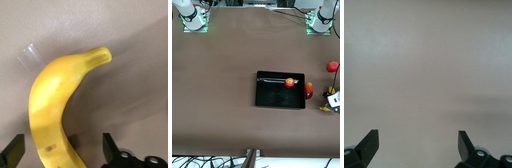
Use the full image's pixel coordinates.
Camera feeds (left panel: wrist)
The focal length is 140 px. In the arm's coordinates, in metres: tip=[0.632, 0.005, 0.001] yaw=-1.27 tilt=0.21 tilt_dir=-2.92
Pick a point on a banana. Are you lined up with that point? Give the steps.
Banana: at (54, 105)
Spot straight below the gripper: (64, 136)
Gap right in the picture ≈ -0.006 m
Gap up in the picture ≈ 0.053 m
Picture right, in the arm's axes = (cos(yaw), sin(yaw)) = (cos(-1.27), sin(-1.27)) = (0.296, -0.955)
Picture up, in the arm's axes = (-sin(yaw), cos(yaw)) = (0.955, 0.296)
Move = gap right × picture right + gap up × picture up = -0.006 × (0.296, -0.955) + 0.053 × (0.955, 0.296) = (0.049, 0.021) m
New position = tip + move = (0.632, 0.005) + (0.049, 0.021) = (0.681, 0.026) m
Length of the move = √(0.049² + 0.021²) = 0.053 m
Lined up (within 0.02 m)? 0.053 ≥ 0.02, so no
